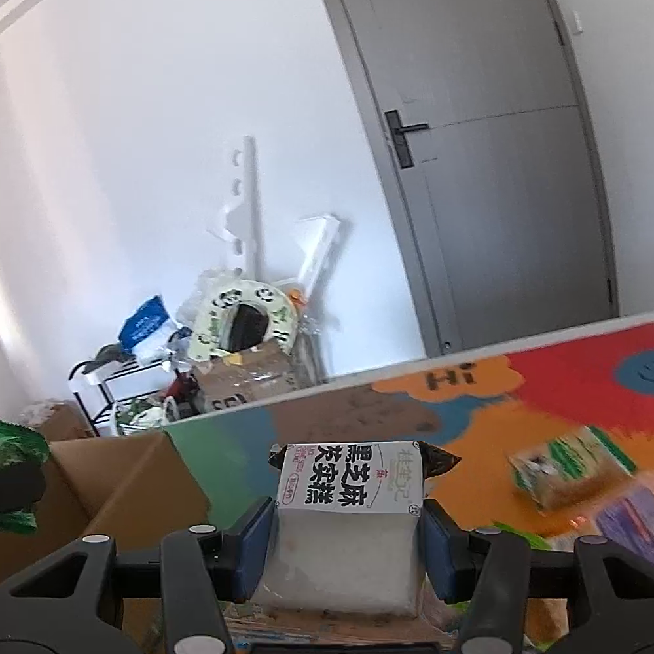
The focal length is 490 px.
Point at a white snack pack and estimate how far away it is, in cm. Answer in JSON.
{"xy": [347, 501], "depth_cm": 13.3}
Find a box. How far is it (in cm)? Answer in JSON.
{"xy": [132, 490], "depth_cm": 30.5}
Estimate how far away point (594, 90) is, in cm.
138.4
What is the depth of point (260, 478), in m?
0.459
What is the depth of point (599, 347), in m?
0.483
